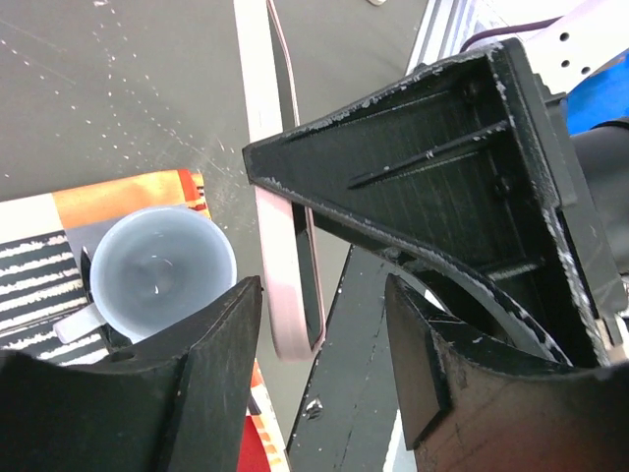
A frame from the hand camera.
Of the pair the spot at (572, 17) and the spot at (395, 105), the one farther out is the spot at (572, 17).
From the viewpoint of this photo, the spot at (362, 82) is 46.6 centimeters away.
The estimated depth of the spot at (306, 112) from the camera is 42.0 centimeters.
Going straight from the spot at (306, 112) to the spot at (362, 82) covers 9.6 centimeters.
In this image, the depth of the spot at (210, 308) is roughly 10.7 centimeters.
The estimated depth of the spot at (523, 303) from the camera is 11.1 centimeters.
The picture puts the spot at (453, 321) at a depth of 9.7 centimeters.
